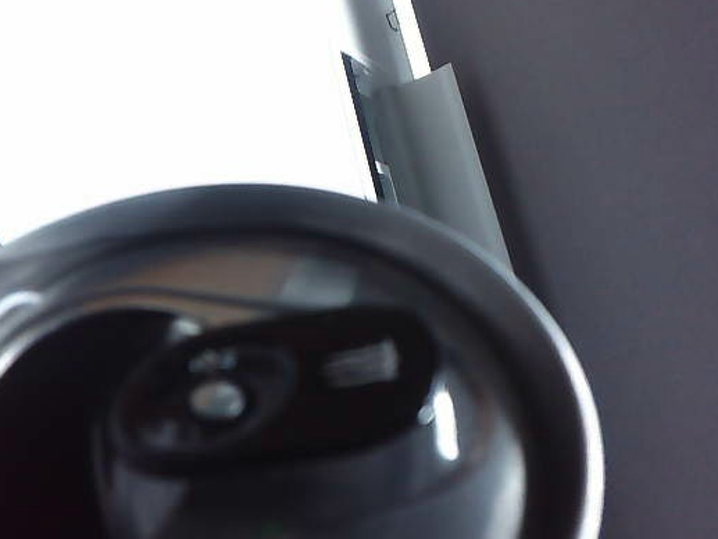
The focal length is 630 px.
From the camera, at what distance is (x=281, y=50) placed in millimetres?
422

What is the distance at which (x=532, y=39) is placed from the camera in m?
0.527

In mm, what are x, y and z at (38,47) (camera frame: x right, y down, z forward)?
(-130, -90, 253)

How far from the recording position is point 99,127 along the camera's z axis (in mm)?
266

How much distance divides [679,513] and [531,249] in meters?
0.211

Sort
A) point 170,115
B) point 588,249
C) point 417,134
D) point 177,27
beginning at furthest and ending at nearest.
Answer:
point 417,134, point 588,249, point 177,27, point 170,115

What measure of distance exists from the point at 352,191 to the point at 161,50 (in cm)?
16.3

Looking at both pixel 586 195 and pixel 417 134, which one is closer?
pixel 586 195

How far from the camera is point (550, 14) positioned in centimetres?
52.1

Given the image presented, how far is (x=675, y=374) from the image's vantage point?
44.6cm

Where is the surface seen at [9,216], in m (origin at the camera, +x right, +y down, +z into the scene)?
(-0.122, -0.019, 0.217)

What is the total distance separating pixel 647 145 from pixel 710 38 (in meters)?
0.082

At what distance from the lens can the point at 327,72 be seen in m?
0.467

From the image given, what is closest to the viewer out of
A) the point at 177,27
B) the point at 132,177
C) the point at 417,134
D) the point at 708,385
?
the point at 132,177

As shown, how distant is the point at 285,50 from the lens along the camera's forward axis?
16.77 inches

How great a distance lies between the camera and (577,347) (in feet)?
1.589

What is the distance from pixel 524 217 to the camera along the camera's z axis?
517mm

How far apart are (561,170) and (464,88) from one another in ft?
0.387

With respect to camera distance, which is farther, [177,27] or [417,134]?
[417,134]

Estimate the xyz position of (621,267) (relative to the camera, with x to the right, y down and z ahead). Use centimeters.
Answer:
(19.3, -0.2, 47.3)

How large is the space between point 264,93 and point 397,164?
0.157m

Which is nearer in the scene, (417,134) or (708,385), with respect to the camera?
(708,385)

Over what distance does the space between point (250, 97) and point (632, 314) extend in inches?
12.14
